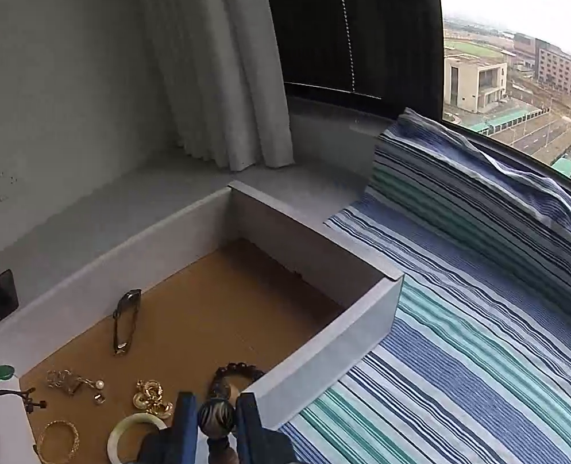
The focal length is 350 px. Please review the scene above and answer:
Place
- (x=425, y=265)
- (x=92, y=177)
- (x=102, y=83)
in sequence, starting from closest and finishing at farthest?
(x=425, y=265) < (x=102, y=83) < (x=92, y=177)

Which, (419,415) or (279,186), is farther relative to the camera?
(279,186)

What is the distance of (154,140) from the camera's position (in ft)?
3.066

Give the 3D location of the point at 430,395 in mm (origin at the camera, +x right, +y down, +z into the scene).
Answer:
(177, 175, 352)

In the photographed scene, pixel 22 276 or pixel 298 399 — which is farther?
pixel 22 276

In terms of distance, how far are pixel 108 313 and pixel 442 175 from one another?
1.919 feet

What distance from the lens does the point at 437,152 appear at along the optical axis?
0.565 meters

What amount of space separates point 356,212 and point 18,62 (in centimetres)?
83.4

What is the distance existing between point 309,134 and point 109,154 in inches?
20.78

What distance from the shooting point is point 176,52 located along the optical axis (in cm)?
71.9

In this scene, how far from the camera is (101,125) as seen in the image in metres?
0.812

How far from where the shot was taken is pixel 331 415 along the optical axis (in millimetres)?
344

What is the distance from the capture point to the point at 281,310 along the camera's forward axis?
464mm

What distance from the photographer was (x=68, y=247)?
0.658 meters

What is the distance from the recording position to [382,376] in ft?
1.241

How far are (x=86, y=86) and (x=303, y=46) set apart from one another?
549 mm

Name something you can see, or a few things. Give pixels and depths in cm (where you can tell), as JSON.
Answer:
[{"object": "gold chain ring", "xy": [59, 443]}, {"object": "striped blue-and-green cloth", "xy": [478, 371], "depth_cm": 36.8}, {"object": "pale bangle", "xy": [128, 437]}]

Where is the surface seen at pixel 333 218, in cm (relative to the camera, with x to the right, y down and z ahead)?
(8.6, -2.6, 62.6)
